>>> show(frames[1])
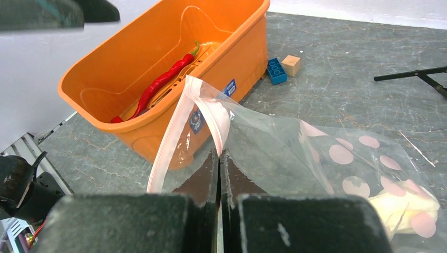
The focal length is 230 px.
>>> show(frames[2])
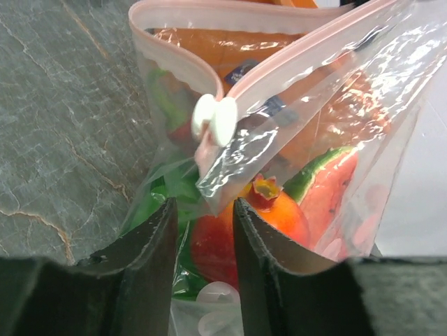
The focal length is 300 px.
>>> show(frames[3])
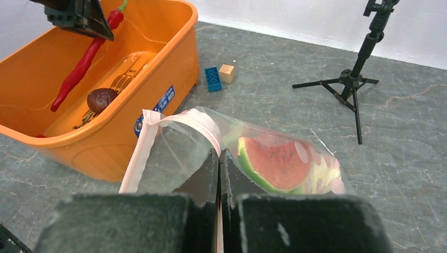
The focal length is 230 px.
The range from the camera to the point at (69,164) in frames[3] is 13.8 inches.
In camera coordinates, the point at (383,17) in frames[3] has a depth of 13.0 inches.
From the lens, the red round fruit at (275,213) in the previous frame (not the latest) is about 6.7 inches away.
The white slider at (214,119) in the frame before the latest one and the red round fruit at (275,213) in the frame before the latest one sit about 3.7 inches from each other.
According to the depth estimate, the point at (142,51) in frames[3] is 24.0 inches from the camera.
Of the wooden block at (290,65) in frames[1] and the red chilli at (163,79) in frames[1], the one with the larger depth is the red chilli.
